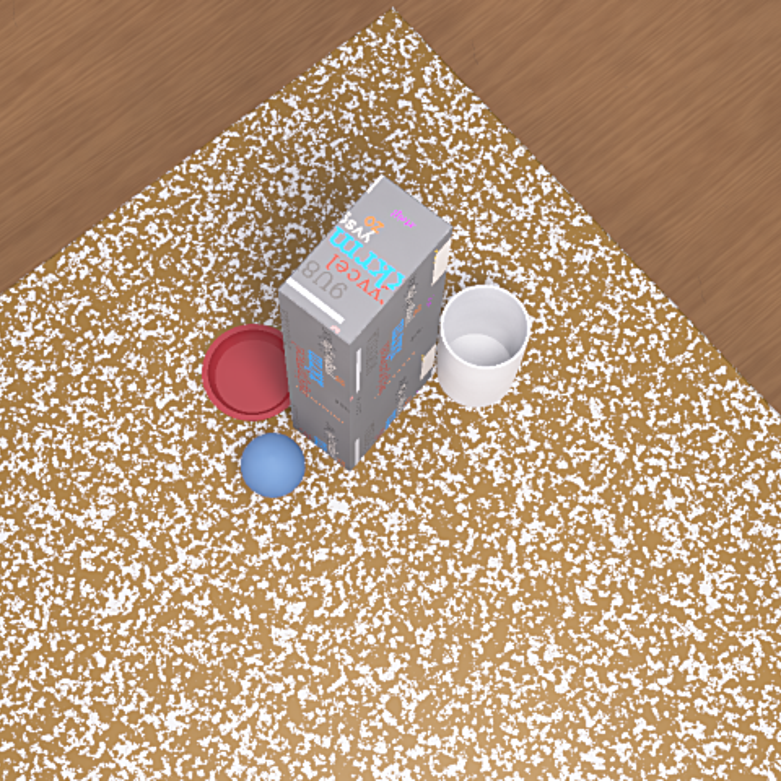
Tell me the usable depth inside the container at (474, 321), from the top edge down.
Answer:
7.8 centimetres.
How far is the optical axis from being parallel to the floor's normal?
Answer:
18 deg.
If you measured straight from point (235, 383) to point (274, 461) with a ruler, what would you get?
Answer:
7.8 centimetres.
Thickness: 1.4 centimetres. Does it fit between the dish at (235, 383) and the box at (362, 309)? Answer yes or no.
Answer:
No.
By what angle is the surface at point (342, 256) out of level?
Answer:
0 deg.
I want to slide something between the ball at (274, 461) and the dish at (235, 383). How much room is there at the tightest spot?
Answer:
1.4 centimetres.
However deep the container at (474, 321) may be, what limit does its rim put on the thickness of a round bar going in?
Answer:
5.1 centimetres.
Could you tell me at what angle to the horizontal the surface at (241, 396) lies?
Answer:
0 deg.
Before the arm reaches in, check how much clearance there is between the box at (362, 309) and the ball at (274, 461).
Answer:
1.1 centimetres.
